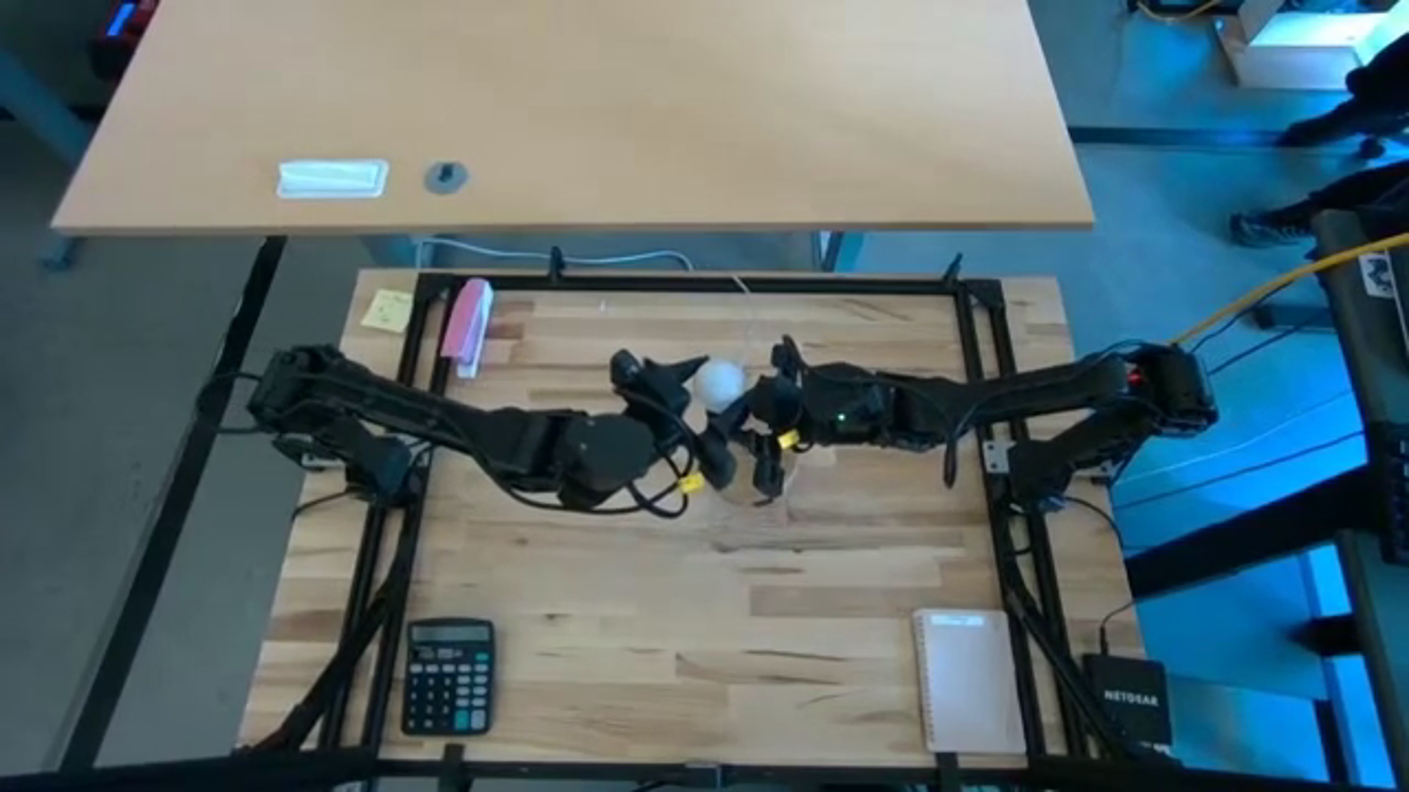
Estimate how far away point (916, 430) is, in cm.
75.5
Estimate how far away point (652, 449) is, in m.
0.72
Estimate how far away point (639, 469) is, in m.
0.71
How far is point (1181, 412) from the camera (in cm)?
68.6
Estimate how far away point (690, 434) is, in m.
0.73
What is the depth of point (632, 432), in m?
0.63
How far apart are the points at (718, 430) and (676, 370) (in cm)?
9.2
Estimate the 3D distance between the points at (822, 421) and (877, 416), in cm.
7.0
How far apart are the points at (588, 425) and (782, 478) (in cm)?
29.4
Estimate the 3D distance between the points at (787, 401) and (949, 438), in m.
0.18
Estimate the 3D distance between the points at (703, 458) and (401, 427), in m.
0.29
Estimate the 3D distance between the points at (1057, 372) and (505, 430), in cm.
55.3
